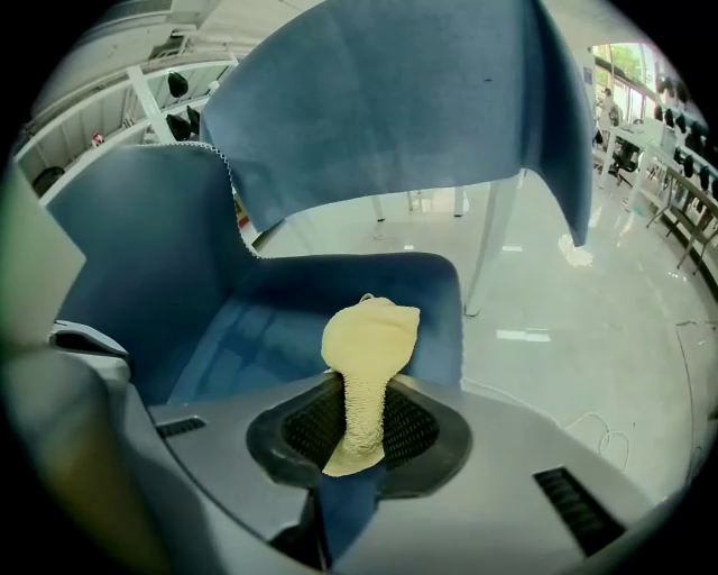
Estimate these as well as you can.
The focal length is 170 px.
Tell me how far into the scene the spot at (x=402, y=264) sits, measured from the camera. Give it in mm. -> 209 mm or so.
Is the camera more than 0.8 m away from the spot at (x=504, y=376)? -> nope
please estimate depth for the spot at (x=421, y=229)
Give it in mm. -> It's 956 mm away.
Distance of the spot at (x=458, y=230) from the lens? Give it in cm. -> The camera is 86.4 cm from the spot at (x=458, y=230).
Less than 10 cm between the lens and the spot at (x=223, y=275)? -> nope
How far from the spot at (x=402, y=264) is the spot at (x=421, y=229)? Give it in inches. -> Somewhere around 34.2 in.
